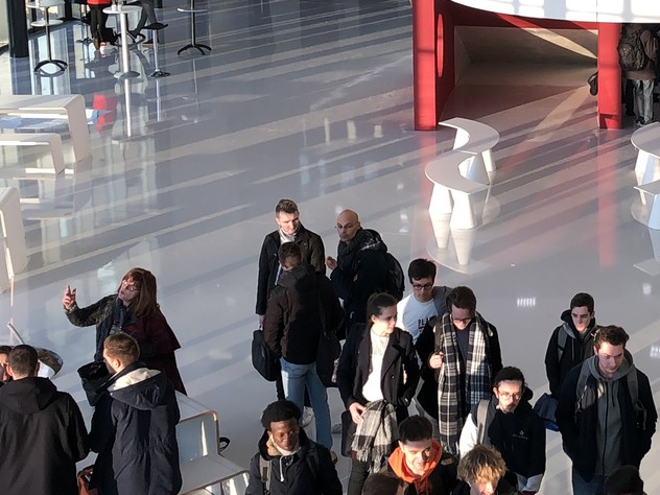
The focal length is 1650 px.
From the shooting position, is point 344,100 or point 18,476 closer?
point 18,476

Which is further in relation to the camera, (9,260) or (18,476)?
(9,260)

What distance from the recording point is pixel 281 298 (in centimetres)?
983

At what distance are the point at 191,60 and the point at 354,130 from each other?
570 centimetres

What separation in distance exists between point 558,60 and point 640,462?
48.3 feet

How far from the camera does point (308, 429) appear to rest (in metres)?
10.5

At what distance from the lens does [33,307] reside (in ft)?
44.5

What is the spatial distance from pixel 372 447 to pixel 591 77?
14.5 m

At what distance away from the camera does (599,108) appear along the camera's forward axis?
19.2m

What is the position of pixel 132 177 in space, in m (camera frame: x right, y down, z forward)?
(-2.03, -0.73, 17.61)

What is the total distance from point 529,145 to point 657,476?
9.08 meters

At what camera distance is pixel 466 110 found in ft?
67.9

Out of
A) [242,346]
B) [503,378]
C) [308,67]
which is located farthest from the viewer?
[308,67]

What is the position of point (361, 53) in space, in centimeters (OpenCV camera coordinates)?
(48, -285, 2448)

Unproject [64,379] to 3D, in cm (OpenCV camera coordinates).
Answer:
(-183, 92, 1189)

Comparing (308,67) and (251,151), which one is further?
(308,67)

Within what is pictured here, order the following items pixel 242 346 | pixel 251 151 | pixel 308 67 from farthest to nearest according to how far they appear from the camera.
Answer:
pixel 308 67
pixel 251 151
pixel 242 346

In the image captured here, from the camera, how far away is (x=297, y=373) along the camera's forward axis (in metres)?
10.1

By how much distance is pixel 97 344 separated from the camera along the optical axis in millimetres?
11100

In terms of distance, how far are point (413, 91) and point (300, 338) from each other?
38.4 feet

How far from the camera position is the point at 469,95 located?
70.9 feet

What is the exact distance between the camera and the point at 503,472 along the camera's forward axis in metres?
6.79

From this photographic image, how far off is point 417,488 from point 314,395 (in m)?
3.06
